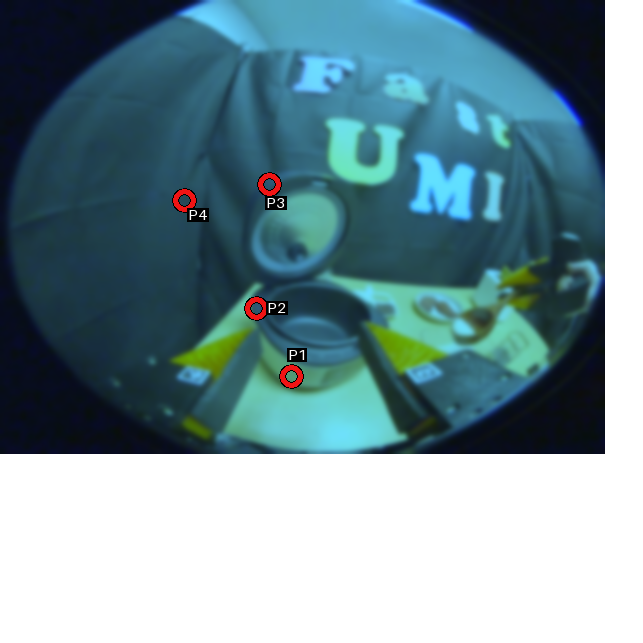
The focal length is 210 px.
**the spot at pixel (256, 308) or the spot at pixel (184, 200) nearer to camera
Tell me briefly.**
Going with the spot at pixel (256, 308).

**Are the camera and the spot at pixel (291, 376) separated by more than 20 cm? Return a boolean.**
True

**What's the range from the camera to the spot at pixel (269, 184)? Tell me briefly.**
I'd estimate 32.1 cm.

